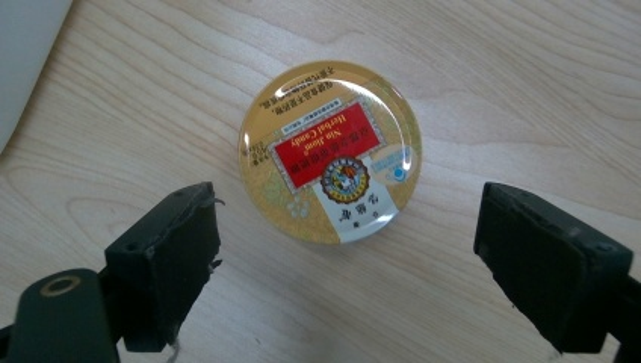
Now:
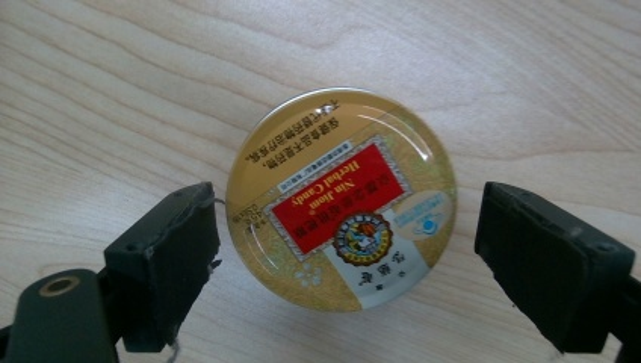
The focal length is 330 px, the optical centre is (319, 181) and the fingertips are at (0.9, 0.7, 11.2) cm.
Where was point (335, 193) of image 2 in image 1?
[325, 139]
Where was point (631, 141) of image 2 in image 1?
[567, 139]
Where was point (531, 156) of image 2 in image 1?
[487, 143]
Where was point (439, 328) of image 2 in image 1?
[409, 294]
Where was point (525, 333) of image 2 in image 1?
[488, 307]
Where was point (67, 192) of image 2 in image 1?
[106, 136]
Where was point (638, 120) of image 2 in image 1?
[572, 122]
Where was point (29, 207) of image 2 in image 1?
[73, 146]
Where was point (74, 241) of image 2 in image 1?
[103, 179]
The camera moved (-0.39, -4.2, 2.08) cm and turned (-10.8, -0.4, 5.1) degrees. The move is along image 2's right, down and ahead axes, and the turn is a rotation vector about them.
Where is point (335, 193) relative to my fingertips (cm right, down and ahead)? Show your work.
Match in image 1: (325, 139)
Lens distortion: small
Without the rotation = (325, 139) rotated by (10.8, 0.4, -5.1) degrees = (321, 73)
Shift in y = 73 - 193 = -120 px
Pixels from centre = 73 - 181 = -108 px
Depth = (focal length * move down - pixels from centre * move ahead) / shift = (330 * (-4.2) - (-108) * 2.08) / (-120) = (-1386 - (-224.64)) / (-120) = -1161.36 / (-120) = 9.7 cm
Right of the camera = (x - centre x) * depth / focal length = (335 - 319) * 9.7 / 330 = 0.5 cm
Down from the camera = (y - centre y) * depth / focal length = (193 - 181) * 9.7 / 330 = 0.4 cm
Offset = (right, down, depth) - fingertips = (0.5, 0.4, 9.7) - (0.9, 0.7, 11.2) = (-0.4, -0.3, -1.5) cm
Would closing now pinch that exact spot? yes
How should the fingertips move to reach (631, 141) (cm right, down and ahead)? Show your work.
Match in image 1: (567, 139)
Lens distortion: small
Without the rotation = (567, 139) rotated by (10.8, 0.4, -5.1) degrees = (575, 49)
Shift in y = 49 - 141 = -92 px
Pixels from centre = 49 - 181 = -132 px
Depth = (focal length * move down - pixels from centre * move ahead) / shift = (330 * (-4.2) - (-132) * 2.08) / (-92) = (-1386 - (-274.56)) / (-92) = -1111.44 / (-92) = 12.1 cm
Right of the camera = (x - centre x) * depth / focal length = (631 - 319) * 12.1 / 330 = 11.4 cm
Down from the camera = (y - centre y) * depth / focal length = (141 - 181) * 12.1 / 330 = -1.5 cm
Offset = (right, down, depth) - fingertips = (11.4, -1.5, 12.1) - (0.9, 0.7, 11.2) = (10.5, -2.2, 0.9) cm
Would closing now pinch that exact spot? no
